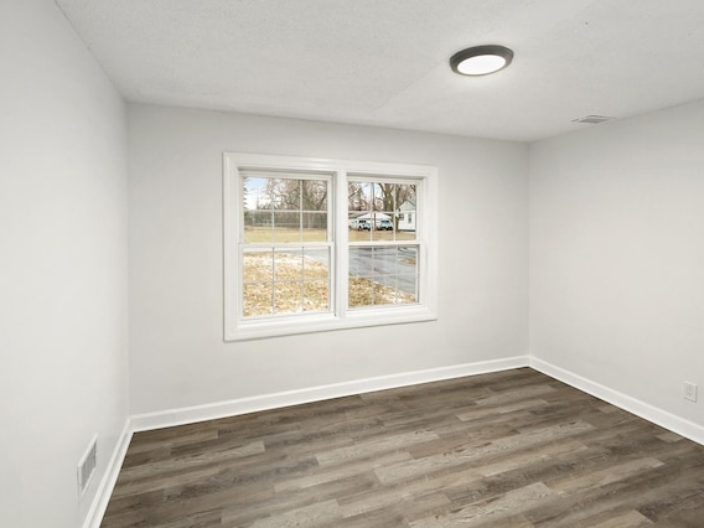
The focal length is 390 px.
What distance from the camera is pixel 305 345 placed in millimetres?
3506

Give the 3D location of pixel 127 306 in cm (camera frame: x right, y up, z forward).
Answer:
(-167, -32, 297)

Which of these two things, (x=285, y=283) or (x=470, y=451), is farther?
(x=285, y=283)

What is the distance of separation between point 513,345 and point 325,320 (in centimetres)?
220

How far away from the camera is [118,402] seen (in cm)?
268

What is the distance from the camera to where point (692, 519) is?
80.7 inches

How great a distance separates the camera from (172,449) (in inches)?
110

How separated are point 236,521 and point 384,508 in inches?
31.4

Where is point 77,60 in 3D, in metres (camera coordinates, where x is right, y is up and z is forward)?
(-1.32, 0.98, 1.92)

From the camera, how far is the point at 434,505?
2.19 m

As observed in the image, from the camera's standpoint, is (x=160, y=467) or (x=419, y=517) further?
(x=160, y=467)

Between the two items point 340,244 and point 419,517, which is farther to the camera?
point 340,244

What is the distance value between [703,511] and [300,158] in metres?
3.51

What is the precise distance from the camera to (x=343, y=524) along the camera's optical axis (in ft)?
6.73

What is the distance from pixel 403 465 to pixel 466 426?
74cm

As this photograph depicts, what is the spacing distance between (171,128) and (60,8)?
1322mm

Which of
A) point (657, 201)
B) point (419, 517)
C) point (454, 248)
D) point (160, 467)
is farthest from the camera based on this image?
point (454, 248)

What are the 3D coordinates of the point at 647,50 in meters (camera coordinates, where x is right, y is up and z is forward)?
(1.55, 1.12, 2.02)

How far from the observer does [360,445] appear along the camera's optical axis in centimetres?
281

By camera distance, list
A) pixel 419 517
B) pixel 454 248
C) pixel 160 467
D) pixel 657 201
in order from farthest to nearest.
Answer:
pixel 454 248
pixel 657 201
pixel 160 467
pixel 419 517

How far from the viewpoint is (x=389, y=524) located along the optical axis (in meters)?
2.05

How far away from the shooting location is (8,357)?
1257mm

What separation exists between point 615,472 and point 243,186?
134 inches
